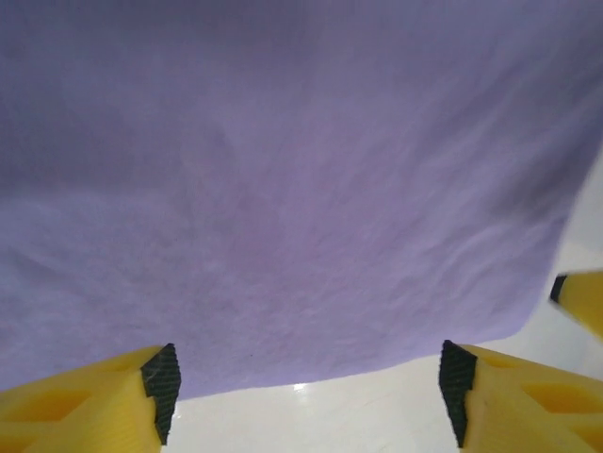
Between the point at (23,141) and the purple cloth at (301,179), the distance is 4.0 inches.
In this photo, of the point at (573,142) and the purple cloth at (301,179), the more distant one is the point at (573,142).
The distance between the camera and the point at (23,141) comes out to 4.7 inches.
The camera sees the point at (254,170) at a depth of 6.1 inches.
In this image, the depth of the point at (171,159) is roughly 5.5 inches.
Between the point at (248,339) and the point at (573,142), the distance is 9.1 inches.
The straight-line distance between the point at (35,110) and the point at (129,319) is 3.5 inches.
